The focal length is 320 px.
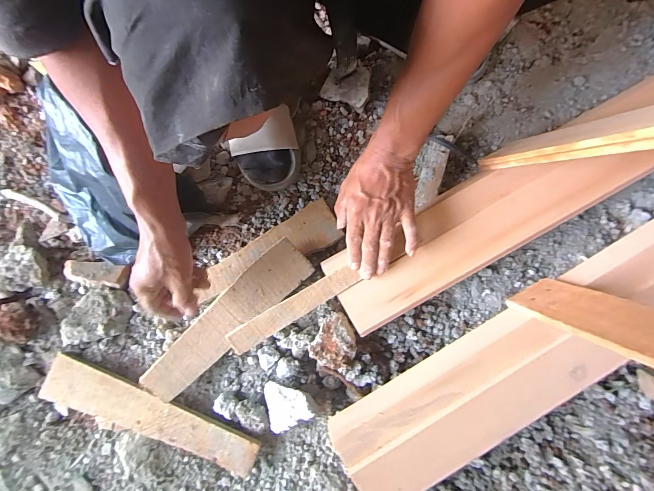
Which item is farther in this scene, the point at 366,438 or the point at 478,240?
the point at 478,240

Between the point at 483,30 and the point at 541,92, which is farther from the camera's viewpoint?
the point at 541,92

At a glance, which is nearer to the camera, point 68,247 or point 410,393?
point 410,393

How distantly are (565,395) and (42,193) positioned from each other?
792mm

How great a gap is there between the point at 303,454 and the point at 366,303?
0.773ft

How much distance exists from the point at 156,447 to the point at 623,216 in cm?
76.1

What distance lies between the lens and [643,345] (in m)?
0.254

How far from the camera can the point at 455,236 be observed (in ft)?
1.369

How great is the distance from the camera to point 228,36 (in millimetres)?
174

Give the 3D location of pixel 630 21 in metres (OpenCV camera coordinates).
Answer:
(0.532, -0.393, 0.565)

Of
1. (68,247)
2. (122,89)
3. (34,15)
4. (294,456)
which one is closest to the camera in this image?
(34,15)

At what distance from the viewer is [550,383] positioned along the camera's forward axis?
1.172 ft

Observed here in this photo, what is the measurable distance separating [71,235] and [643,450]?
85.5 cm

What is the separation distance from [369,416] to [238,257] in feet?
0.940

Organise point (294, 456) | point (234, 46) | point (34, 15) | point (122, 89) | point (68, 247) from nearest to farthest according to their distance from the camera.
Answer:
point (234, 46)
point (34, 15)
point (122, 89)
point (294, 456)
point (68, 247)

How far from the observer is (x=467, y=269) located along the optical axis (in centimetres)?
42.0

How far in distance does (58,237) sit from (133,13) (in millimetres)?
475

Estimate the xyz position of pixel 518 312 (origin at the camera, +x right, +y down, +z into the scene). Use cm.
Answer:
(22.3, 7.8, 37.6)

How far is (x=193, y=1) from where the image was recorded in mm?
166

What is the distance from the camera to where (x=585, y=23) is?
56.6 cm

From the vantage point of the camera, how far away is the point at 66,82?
28.5 centimetres

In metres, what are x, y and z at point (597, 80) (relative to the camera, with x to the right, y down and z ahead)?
(0.454, -0.277, 0.540)

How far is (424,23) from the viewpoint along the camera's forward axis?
272 mm
